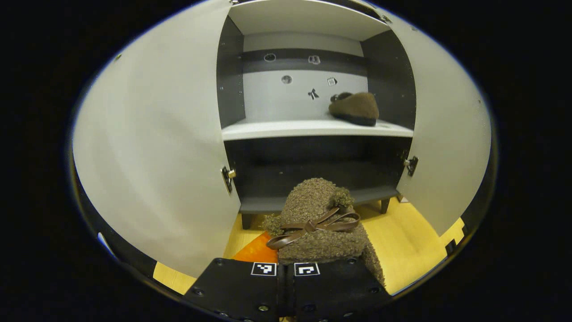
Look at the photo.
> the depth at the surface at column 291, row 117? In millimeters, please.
Its depth is about 547 millimeters.
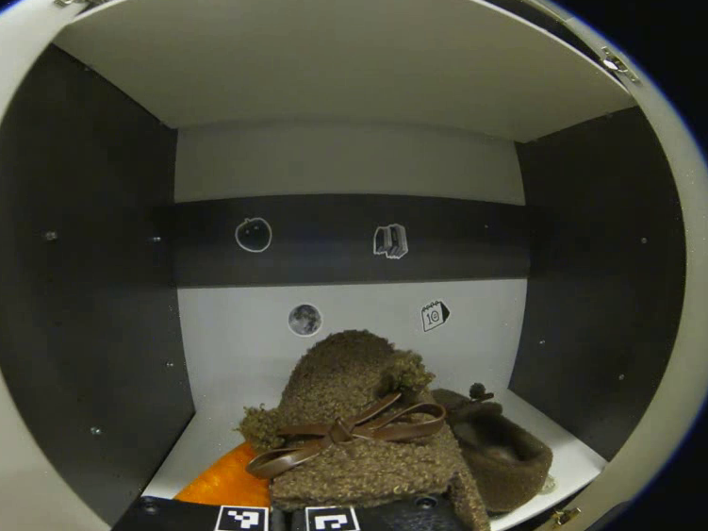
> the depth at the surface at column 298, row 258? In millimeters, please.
Its depth is about 359 millimeters.
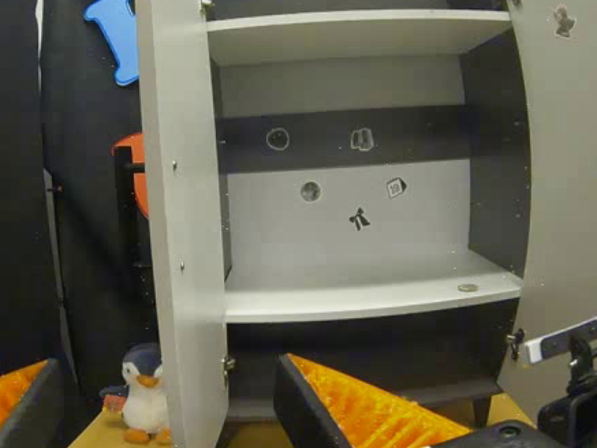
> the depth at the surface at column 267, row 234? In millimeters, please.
Its depth is about 922 millimeters.
